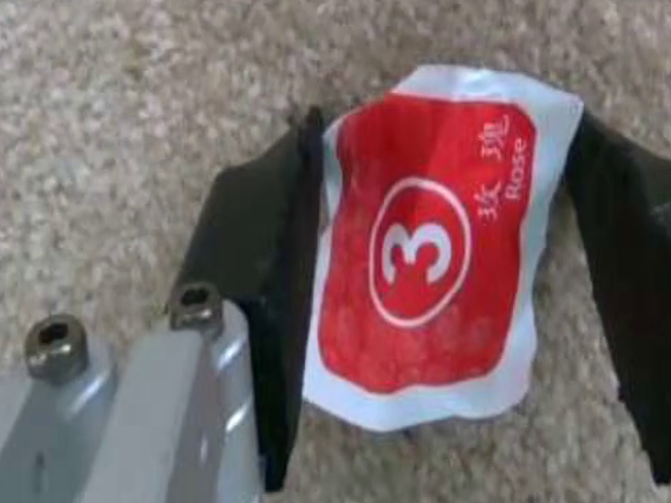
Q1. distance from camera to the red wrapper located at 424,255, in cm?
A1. 12.2 centimeters

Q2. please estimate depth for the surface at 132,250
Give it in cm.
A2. 13.8 centimeters

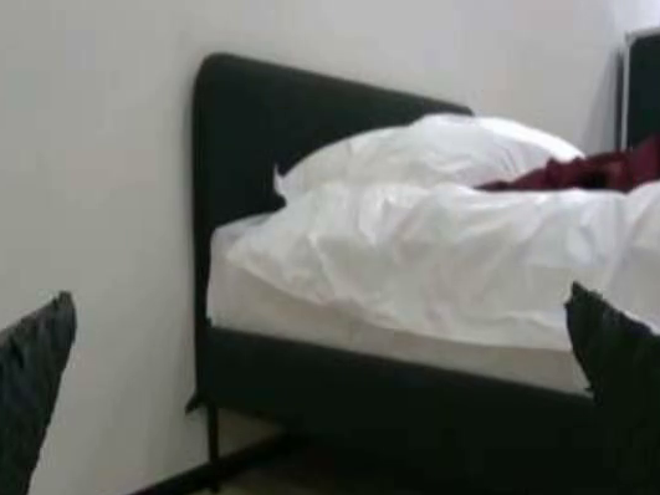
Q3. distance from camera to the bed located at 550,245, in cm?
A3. 95.2 centimeters

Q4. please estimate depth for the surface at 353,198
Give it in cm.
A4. 126.5 centimeters

